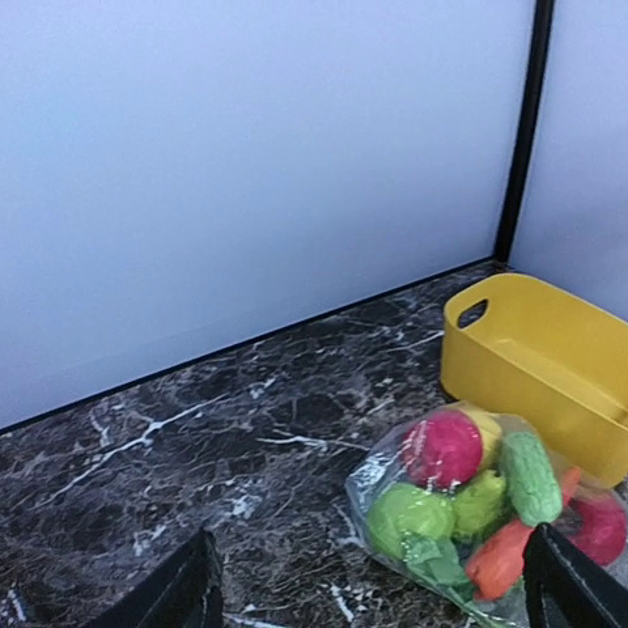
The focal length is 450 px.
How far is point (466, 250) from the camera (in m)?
0.931
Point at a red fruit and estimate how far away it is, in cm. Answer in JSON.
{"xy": [444, 445], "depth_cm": 37.8}
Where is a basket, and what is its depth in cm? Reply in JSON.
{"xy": [542, 356], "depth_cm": 64.7}
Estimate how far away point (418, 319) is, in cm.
73.4
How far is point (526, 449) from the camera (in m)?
0.372
